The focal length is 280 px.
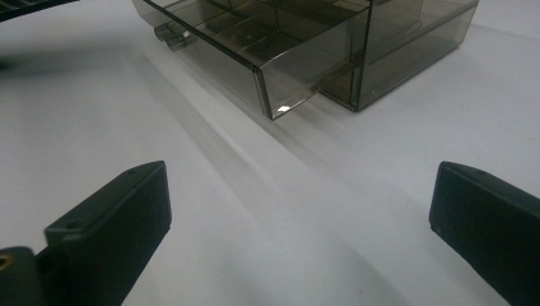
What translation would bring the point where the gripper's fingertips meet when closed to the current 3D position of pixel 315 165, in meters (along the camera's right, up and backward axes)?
(0.018, -0.001, -0.050)

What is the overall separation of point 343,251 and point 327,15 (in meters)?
0.138

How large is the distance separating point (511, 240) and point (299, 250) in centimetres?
8.0

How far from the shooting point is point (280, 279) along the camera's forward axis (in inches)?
4.68

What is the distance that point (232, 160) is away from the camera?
17.2 cm

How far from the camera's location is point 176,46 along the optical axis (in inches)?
7.57

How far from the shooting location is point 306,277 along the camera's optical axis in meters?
0.119

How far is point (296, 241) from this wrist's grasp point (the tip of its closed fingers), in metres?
0.040

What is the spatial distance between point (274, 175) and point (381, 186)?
5.8cm

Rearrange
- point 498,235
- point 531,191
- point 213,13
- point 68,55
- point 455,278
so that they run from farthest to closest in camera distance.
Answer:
1. point 68,55
2. point 213,13
3. point 531,191
4. point 455,278
5. point 498,235

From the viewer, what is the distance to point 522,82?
0.646 feet

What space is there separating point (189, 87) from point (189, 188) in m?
0.112

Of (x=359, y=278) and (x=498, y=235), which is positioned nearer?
(x=498, y=235)

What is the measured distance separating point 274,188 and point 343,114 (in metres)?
0.077

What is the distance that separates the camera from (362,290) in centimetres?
11.3

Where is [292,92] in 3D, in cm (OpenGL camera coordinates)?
(1.2, 3.1, -14.4)

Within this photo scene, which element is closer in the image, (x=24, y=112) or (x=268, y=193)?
(x=268, y=193)

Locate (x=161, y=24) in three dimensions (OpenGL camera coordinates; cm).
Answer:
(-8.3, 9.7, -20.9)

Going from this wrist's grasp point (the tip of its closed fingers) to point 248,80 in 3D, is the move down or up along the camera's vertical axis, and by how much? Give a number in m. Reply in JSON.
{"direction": "up", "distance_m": 0.042}

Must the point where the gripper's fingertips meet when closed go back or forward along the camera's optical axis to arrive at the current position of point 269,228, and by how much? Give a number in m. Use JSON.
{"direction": "forward", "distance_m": 0.024}

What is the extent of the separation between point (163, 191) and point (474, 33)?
30.5 cm

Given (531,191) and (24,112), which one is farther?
(24,112)

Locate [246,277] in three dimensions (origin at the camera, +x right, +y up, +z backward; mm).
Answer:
(-10, -55, -121)

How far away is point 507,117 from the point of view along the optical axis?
174 mm

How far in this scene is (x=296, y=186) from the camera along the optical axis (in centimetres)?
15.3

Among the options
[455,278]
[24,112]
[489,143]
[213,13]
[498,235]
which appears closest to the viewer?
[498,235]

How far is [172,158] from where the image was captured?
7.02 inches
